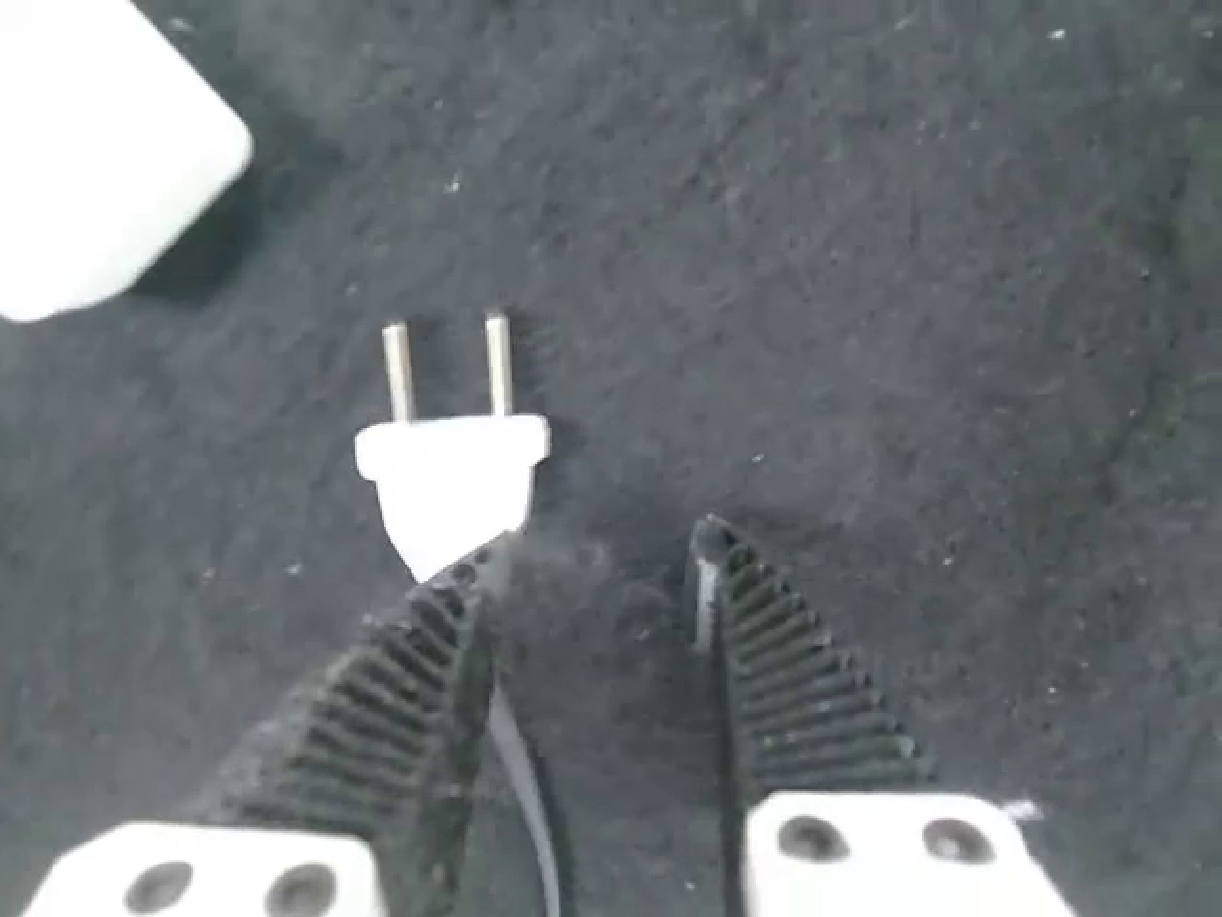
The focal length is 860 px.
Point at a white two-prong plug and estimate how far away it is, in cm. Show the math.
Position in the image: (451, 476)
Edge pixels: (359, 471), (512, 411)
Size in pixels = sqrt((512 - 359)^2 + (471 - 411)^2) = 164 px
True size: about 2.3 cm
Distance from the camera = focal length * true size / size in pixels = 860 * 2.3 / 164 = 12.1 cm
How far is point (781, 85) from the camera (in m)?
0.108
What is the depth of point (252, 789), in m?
0.082
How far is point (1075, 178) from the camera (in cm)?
11.4
